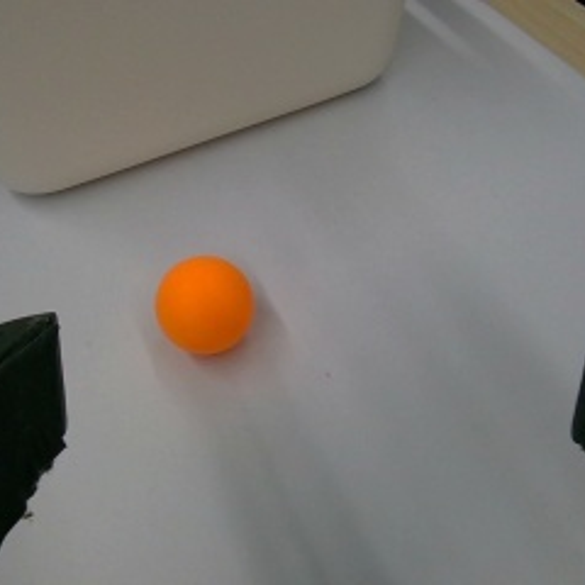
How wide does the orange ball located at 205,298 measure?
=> 3.7 cm
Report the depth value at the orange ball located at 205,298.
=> 20.3 cm
